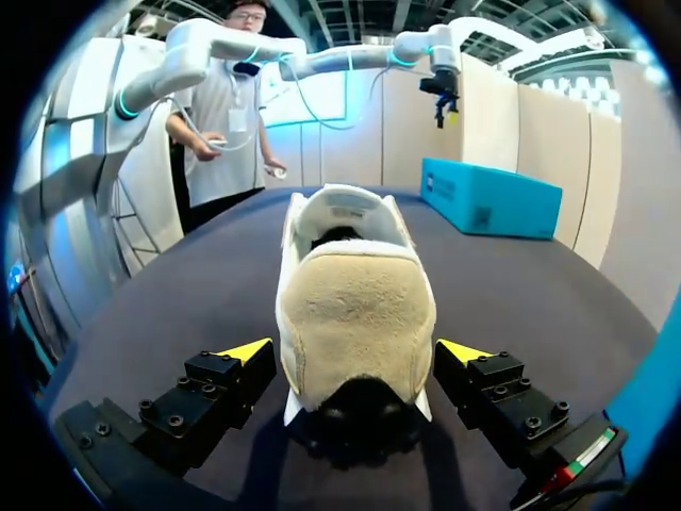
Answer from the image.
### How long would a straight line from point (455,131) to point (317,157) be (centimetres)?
119.8

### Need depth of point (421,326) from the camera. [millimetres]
71

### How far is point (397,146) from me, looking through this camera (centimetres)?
171.2

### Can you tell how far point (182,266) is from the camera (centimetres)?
30.1

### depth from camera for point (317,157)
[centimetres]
183.2

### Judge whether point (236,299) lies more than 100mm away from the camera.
yes

